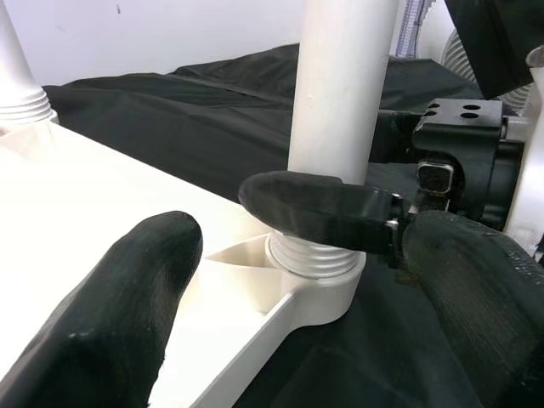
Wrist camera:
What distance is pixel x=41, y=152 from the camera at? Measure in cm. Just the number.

32.2

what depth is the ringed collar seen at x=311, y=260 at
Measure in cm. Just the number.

17.7

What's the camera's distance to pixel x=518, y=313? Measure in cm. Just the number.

5.9

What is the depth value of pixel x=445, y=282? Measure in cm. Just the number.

7.8

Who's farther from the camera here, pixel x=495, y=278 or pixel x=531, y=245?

pixel x=531, y=245

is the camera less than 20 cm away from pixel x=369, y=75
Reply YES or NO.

YES

